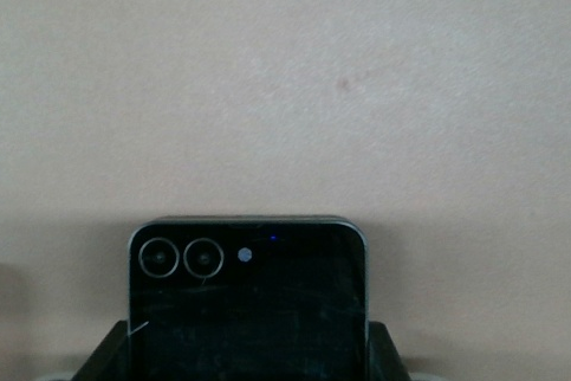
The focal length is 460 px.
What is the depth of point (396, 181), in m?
0.147
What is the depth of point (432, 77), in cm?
14.6
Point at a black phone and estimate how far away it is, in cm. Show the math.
Pixel: (247, 315)
Endpoints: (129, 330), (367, 330)
Size in pixels = 367 − 129 = 238 px
Actual size ≈ 6.9 cm
Depth = focal length × actual size / size in pixels = 460 × 6.9 / 238 = 13.3 cm
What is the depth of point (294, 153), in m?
0.148
